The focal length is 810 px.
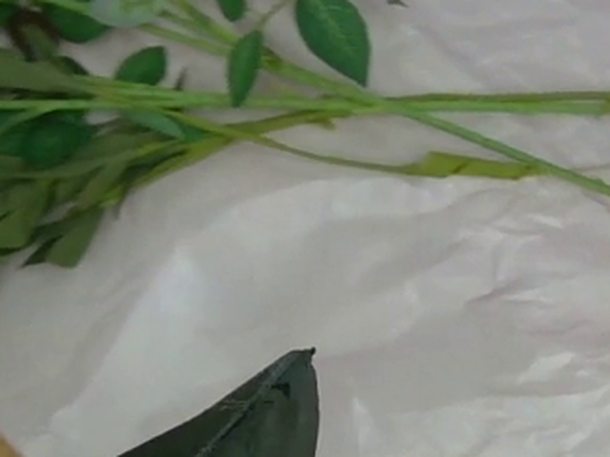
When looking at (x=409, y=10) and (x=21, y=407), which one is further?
(x=409, y=10)

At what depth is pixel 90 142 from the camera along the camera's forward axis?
357 millimetres

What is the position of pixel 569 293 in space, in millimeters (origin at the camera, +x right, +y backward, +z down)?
(126, -370, 31)

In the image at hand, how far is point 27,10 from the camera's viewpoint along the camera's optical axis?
381mm

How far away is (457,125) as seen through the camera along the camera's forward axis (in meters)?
0.39

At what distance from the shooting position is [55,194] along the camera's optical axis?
0.34 metres

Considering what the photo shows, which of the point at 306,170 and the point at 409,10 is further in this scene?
the point at 409,10

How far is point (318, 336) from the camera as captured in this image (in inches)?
14.30

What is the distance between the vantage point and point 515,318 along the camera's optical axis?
1.199 ft

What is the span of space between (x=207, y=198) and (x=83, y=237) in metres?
0.06

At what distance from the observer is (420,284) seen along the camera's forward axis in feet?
1.21

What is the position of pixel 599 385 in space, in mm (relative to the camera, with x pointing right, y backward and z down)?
(135, -353, 72)

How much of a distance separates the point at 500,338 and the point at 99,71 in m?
0.21

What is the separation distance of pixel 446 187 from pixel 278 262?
86 millimetres

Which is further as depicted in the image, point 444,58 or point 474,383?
point 444,58

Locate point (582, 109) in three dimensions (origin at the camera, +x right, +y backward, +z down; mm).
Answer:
(140, -395, -61)

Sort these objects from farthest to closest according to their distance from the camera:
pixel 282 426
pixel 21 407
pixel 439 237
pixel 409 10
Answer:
pixel 409 10 → pixel 439 237 → pixel 21 407 → pixel 282 426

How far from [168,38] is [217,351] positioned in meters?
0.14

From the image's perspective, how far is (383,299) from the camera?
1.206ft

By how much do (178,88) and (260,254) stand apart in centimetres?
8.2

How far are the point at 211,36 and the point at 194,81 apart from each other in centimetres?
2.8

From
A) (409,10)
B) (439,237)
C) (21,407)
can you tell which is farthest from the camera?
(409,10)

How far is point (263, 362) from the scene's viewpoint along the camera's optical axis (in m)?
0.36
